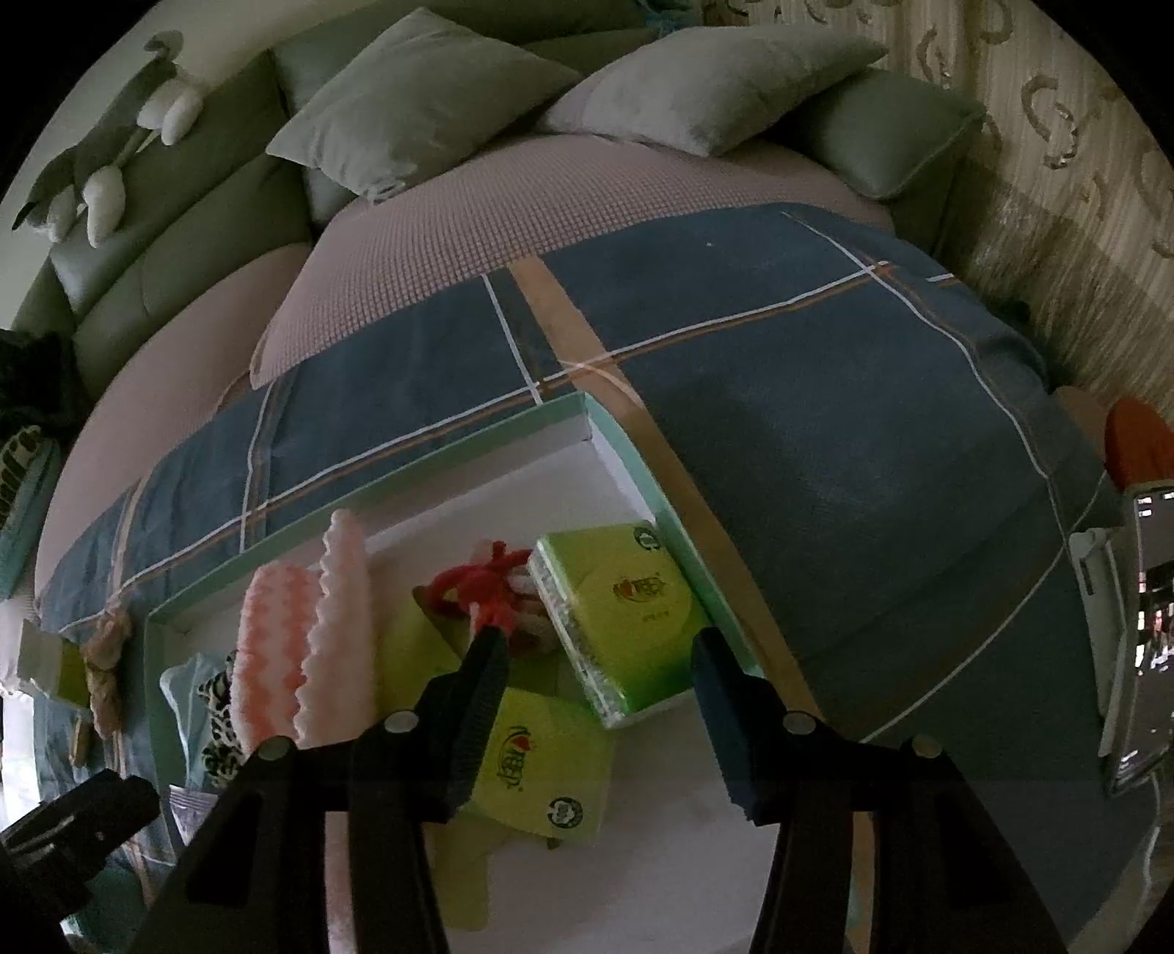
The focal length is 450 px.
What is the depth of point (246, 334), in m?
0.422
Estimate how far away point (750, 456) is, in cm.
18.9
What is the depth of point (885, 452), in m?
0.177
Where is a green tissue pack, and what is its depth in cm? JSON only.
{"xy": [623, 610], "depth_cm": 12.8}
